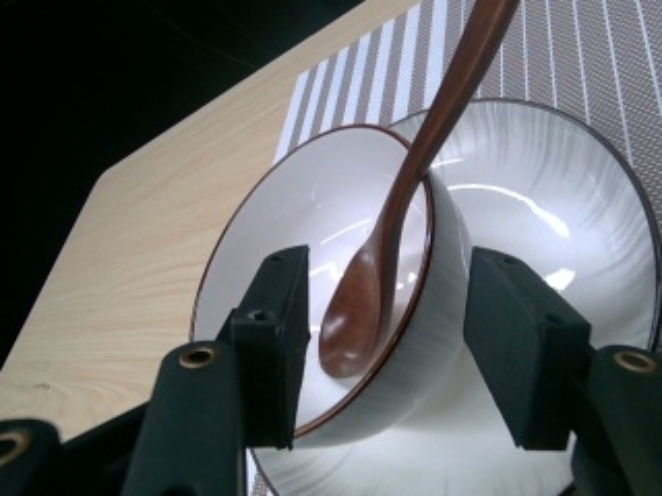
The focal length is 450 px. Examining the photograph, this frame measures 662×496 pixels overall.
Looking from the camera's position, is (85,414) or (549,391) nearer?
(549,391)

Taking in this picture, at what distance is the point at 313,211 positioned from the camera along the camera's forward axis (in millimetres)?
196

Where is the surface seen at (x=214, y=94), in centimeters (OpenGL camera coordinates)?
(-39.0, 51.6, -151.4)

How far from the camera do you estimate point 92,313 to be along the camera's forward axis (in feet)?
1.575

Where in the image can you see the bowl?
[321, 300]

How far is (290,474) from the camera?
17.7 centimetres

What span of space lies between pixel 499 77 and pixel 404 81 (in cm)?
7.3

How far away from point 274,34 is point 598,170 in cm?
147.5

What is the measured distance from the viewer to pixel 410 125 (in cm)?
21.7

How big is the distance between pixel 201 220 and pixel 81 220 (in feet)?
1.277

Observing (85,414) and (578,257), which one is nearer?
(578,257)

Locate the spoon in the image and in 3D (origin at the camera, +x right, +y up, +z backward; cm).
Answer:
(394,218), at (2.0, 1.0, -14.3)

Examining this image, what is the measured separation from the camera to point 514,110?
0.179m

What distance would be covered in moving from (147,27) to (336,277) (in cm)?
144.5

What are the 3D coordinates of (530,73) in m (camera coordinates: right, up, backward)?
(0.101, 0.088, -0.223)

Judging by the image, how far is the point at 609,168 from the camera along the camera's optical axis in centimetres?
14.4

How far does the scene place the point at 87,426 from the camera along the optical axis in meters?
0.369

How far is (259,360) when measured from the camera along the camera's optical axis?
0.073 m

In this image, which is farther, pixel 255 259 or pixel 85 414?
pixel 85 414
